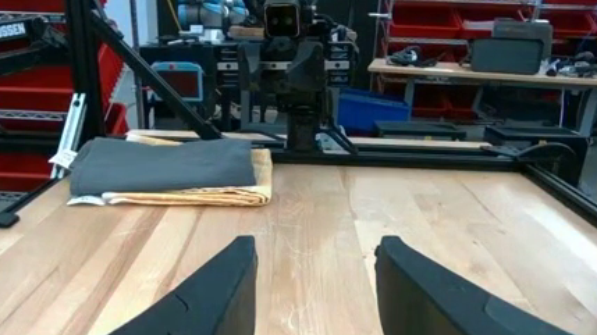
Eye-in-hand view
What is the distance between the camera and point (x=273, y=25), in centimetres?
about 57.5cm
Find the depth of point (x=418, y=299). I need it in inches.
about 3.2in
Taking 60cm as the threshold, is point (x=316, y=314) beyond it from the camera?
no
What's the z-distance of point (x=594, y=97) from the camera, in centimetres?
about 310.4cm
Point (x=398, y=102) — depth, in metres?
about 3.289m
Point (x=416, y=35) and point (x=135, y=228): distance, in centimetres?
about 343.8cm
